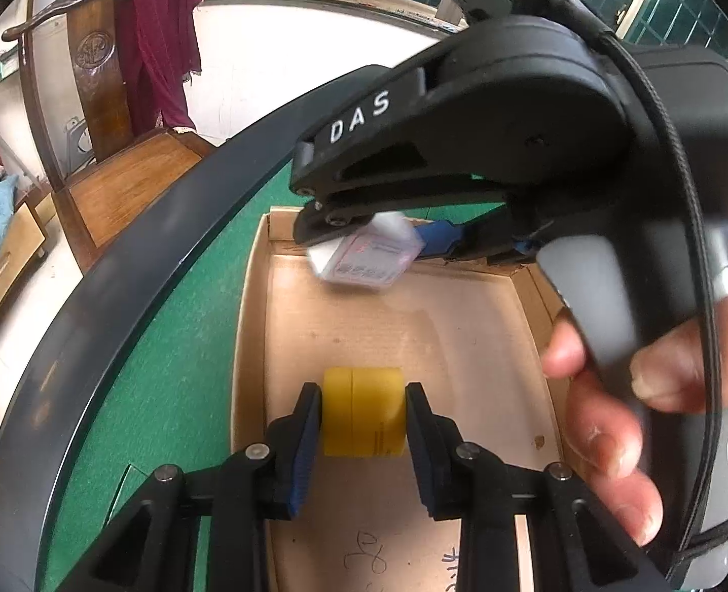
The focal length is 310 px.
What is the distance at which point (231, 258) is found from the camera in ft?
0.621

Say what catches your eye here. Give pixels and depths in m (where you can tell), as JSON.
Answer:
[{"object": "yellow jar", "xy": [364, 411], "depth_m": 0.116}, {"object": "maroon cloth", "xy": [161, 45]}, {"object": "cardboard box", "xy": [466, 334], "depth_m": 0.199}]

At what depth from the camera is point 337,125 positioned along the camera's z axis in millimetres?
76

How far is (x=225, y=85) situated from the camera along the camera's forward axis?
114.8 cm

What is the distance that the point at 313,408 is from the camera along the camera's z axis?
4.06 inches

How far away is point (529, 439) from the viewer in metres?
0.168

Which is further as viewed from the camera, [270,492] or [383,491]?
[383,491]

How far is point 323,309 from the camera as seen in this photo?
183 millimetres

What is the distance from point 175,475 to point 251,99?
62.23 inches

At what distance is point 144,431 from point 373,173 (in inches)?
6.24

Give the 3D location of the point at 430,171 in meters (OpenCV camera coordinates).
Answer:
(0.017, -0.032, 0.075)

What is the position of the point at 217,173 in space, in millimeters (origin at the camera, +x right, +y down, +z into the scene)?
(-120, -102, 224)

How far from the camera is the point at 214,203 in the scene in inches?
8.07

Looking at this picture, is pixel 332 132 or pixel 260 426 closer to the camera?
pixel 332 132

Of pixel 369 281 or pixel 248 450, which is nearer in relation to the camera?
pixel 248 450

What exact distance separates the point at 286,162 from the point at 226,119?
1.448m

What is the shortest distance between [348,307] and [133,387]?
0.443 ft

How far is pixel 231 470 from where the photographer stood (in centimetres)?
6.4
